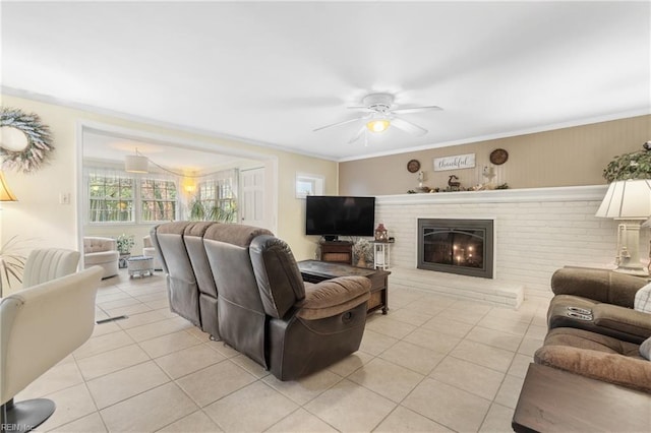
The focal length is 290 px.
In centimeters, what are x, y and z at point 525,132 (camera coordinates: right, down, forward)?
(279, -117, 407)

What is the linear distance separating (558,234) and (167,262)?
4.73 m

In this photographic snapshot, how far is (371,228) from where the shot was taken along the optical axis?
5582mm

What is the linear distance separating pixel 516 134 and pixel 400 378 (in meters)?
3.82

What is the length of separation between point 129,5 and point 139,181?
6376 mm

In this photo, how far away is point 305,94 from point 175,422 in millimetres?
2747

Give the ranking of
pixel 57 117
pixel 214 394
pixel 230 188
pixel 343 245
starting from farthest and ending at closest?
pixel 230 188 → pixel 343 245 → pixel 57 117 → pixel 214 394

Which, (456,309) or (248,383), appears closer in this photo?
(248,383)

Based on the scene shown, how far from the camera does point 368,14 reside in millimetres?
1738

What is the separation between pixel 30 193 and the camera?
2.88 m

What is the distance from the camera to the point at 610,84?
2627 millimetres

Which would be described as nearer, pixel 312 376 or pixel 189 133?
pixel 312 376

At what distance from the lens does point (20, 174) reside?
2.83 metres

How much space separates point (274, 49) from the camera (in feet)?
6.91

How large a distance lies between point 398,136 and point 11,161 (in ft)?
14.8

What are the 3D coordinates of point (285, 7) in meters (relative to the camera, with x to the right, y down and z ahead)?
(-0.23, -1.21, 1.69)

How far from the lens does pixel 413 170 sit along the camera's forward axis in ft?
17.2

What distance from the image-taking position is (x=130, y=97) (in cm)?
296

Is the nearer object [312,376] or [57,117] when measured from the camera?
[312,376]

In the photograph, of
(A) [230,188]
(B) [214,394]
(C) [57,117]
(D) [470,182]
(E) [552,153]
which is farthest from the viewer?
(A) [230,188]

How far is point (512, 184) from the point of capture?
4238 millimetres

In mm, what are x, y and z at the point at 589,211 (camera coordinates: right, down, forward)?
(3258, -57, 3600)

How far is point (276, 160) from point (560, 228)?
436 cm
